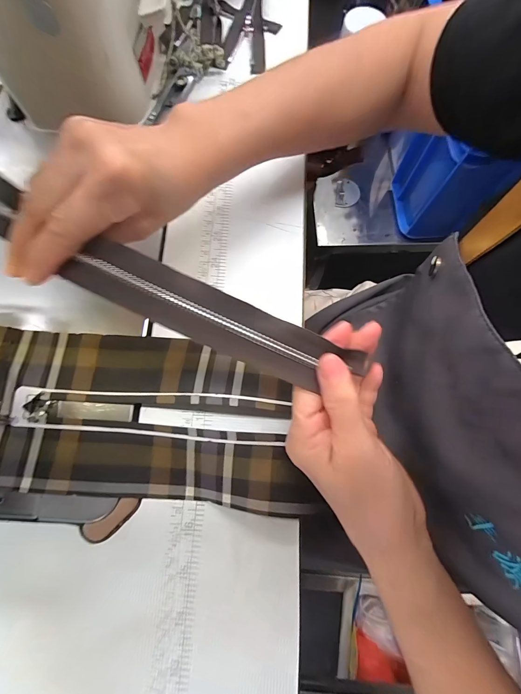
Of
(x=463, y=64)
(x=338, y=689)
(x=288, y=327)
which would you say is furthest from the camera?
(x=338, y=689)

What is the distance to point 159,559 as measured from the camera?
21.0 cm

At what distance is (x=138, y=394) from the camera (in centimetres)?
23.2

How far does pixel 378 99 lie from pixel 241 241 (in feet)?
0.483

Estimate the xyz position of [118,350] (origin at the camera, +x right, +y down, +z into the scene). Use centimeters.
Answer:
(-11.0, 0.2, 24.4)

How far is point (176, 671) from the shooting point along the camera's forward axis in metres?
0.194

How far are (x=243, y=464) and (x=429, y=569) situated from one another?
0.117 m

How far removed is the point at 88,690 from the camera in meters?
0.190

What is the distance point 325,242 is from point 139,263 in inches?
17.81

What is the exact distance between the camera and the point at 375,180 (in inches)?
23.70

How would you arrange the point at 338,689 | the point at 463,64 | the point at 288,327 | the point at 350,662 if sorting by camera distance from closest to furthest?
1. the point at 288,327
2. the point at 463,64
3. the point at 338,689
4. the point at 350,662

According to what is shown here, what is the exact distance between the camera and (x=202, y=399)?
0.221 m

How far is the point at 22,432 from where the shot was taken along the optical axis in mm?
227

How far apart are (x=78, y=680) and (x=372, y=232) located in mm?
645

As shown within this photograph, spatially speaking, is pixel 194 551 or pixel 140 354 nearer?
pixel 194 551

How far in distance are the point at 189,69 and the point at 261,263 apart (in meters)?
0.216

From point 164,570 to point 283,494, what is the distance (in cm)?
9.4

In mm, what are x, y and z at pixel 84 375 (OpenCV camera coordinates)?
(-134, 22, 240)

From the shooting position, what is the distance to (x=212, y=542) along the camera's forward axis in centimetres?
21.1

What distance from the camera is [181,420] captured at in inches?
9.20

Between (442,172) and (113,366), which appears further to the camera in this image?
(442,172)

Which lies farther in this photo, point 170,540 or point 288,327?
point 170,540

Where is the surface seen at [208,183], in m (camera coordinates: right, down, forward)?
(-0.034, -0.108, 0.208)
